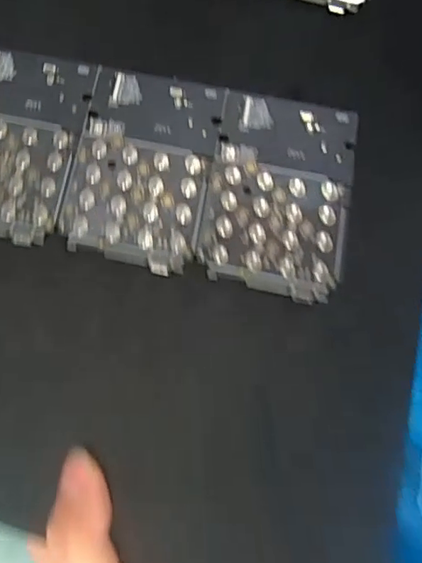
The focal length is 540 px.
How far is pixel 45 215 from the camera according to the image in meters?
0.208

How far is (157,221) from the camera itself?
0.702 feet

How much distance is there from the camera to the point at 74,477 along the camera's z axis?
193mm

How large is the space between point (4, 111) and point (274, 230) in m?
0.122

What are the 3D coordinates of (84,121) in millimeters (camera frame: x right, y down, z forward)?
(-54, -67, 216)

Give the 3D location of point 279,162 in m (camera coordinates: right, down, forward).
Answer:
(0.027, -0.050, 0.224)

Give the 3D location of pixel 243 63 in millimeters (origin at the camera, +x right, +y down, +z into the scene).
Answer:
(16, -110, 264)

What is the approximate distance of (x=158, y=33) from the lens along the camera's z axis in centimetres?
24.7

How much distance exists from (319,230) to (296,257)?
0.015 m

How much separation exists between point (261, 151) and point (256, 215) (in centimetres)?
2.8

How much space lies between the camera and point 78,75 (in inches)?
8.56

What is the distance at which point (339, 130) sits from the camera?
0.751 ft

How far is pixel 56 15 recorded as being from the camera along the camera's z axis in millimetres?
235

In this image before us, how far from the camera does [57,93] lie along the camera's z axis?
21.6cm

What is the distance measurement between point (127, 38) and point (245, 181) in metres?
0.098

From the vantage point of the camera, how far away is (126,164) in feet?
0.708

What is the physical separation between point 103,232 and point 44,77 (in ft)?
0.240

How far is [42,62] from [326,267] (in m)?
0.146
